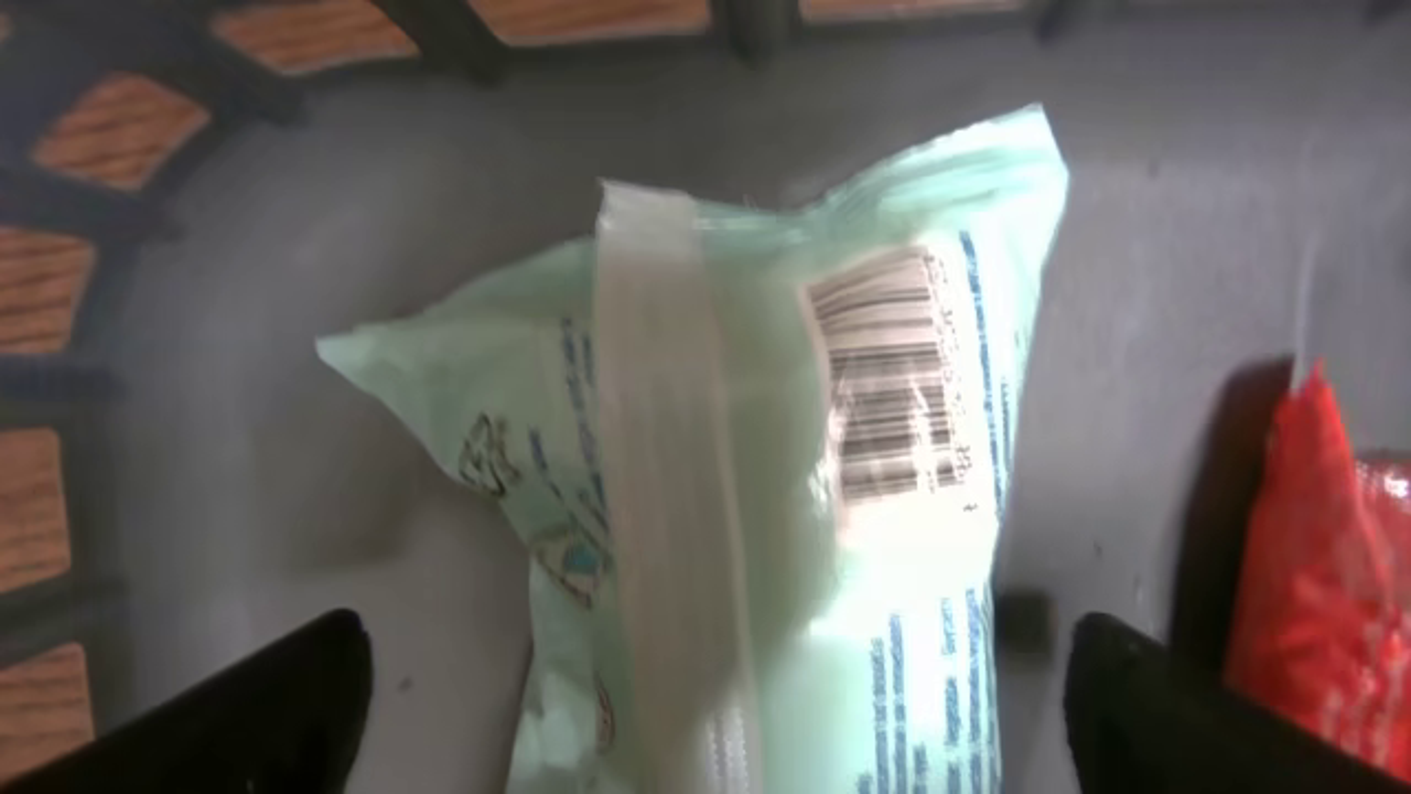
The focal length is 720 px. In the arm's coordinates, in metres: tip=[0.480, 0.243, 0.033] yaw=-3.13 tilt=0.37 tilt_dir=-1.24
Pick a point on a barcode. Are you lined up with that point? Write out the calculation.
Barcode: at (878, 312)
Going straight down, the gripper lands at: (700, 652)
Gap right in the picture ≈ 0.019 m
Gap up in the picture ≈ 0.045 m
Picture right, in the arm's axes = (cos(yaw), sin(yaw)) = (cos(-3.13), sin(-3.13)) = (-1.000, -0.012)
Picture up, in the arm's axes = (-sin(yaw), cos(yaw)) = (0.012, -1.000)
Move = gap right * picture right + gap up * picture up = 0.019 * (-1.000, -0.012) + 0.045 * (0.012, -1.000) = (-0.018, -0.045) m
Target = tip + move = (0.480, 0.243) + (-0.018, -0.045) = (0.462, 0.198) m
Length of the move = sqrt((-0.018)^2 + (-0.045)^2) = 0.048 m
Lined up (within 0.02 m)? 0.048 >= 0.02, so no
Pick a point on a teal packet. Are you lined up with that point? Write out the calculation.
Teal packet: at (717, 387)
Going straight down, the gripper lands at: (700, 652)
Gap right in the picture ≈ 0.004 m
Gap up in the picture ≈ 0.037 m
Picture right, in the arm's axes = (cos(yaw), sin(yaw)) = (cos(-3.13), sin(-3.13)) = (-1.000, -0.012)
Picture up, in the arm's axes = (-sin(yaw), cos(yaw)) = (0.012, -1.000)
Move = gap right * picture right + gap up * picture up = 0.004 * (-1.000, -0.012) + 0.037 * (0.012, -1.000) = (-0.004, -0.037) m
Target = tip + move = (0.480, 0.243) + (-0.004, -0.037) = (0.476, 0.206) m
Length of the move = sqrt((-0.004)^2 + (-0.037)^2) = 0.037 m
Lined up (within 0.02 m)? 0.037 >= 0.02, so no
